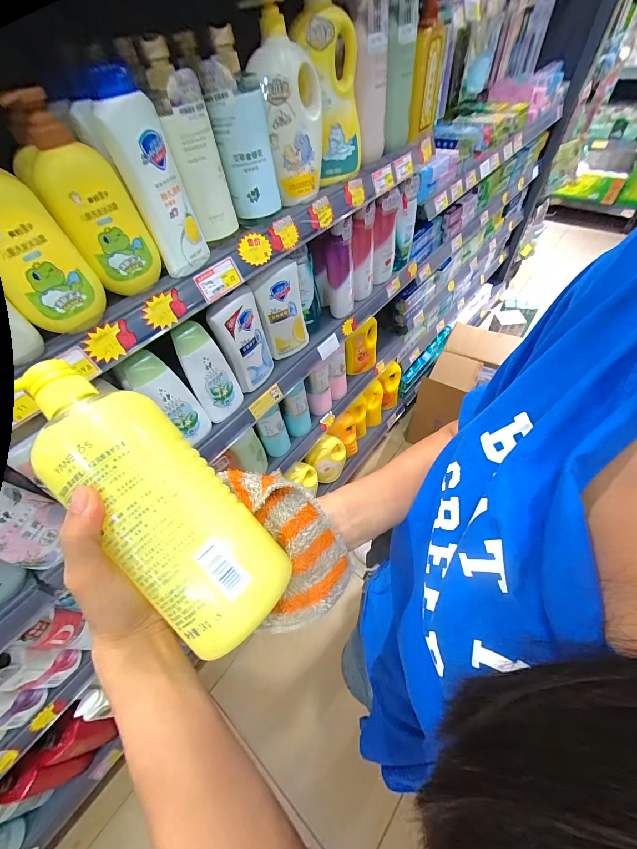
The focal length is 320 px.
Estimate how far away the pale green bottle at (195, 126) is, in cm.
43.1
